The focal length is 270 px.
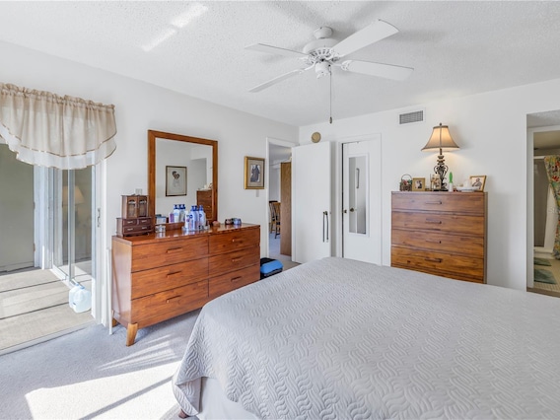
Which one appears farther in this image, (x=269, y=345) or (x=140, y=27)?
(x=140, y=27)

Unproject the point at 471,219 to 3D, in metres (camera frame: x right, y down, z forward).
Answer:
(2.01, 0.10, 2.98)

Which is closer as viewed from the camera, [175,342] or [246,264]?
[175,342]

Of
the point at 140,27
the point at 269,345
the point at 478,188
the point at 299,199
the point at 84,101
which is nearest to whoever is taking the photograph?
the point at 269,345

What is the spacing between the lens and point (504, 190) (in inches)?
127

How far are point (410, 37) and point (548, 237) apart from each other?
17.8ft

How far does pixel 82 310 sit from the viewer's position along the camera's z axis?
269 cm

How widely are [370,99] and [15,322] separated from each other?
4.38 metres

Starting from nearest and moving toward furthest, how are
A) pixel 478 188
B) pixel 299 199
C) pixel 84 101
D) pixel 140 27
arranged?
pixel 140 27 → pixel 84 101 → pixel 478 188 → pixel 299 199

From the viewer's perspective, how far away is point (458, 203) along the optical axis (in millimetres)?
3041

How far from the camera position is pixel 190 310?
2.68 m

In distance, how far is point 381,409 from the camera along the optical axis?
86cm

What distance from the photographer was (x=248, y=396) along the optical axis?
3.69 ft

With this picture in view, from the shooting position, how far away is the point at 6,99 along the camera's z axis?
1965 millimetres

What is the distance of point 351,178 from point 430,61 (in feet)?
7.07

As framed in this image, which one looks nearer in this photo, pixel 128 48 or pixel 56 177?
pixel 128 48

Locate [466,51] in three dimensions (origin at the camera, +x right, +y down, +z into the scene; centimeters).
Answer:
(151, -129, 230)

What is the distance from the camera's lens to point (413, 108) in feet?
12.2

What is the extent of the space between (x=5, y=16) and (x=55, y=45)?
0.37 meters

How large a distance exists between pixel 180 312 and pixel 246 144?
2.44 m

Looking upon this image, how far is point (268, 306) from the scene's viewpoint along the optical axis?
148 centimetres

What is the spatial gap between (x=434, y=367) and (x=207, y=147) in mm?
3165

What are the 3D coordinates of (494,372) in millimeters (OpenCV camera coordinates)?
(746, 567, 990)
